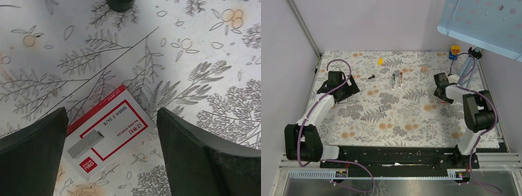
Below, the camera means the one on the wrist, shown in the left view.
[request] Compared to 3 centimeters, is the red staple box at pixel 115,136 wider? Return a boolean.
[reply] true
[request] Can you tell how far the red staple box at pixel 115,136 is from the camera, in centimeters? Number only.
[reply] 16
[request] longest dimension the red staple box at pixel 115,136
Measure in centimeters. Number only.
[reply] 7
